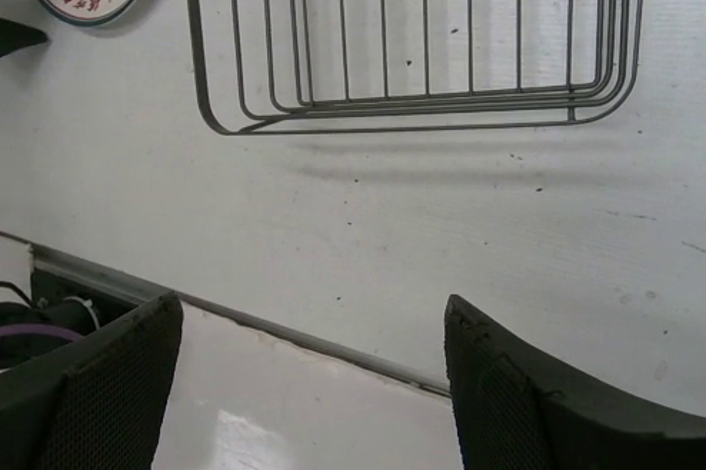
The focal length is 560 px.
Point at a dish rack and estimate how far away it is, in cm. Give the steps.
Pixel: (349, 12)
Edge pixels: (189, 14), (640, 14)
Span in the image = 640 - 189 = 451 px
True span ≈ 34.0 cm
Distance = focal length × true span / span in the image = 560 × 34.0 / 451 = 42.2 cm
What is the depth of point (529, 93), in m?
0.369
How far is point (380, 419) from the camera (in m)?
0.474
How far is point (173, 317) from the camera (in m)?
0.144
